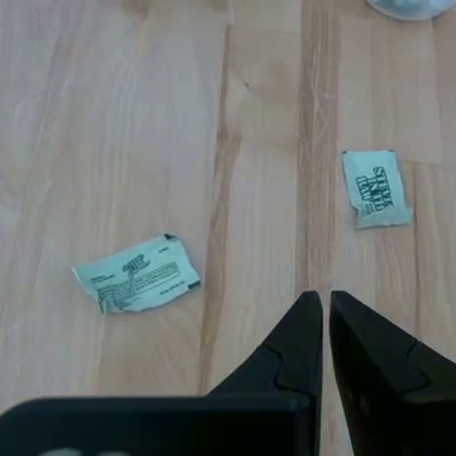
> Check whether the pale green Stevia packet at (370, 165) sits less than 40 centimeters away from the jaw tips.
a) Yes b) No
a
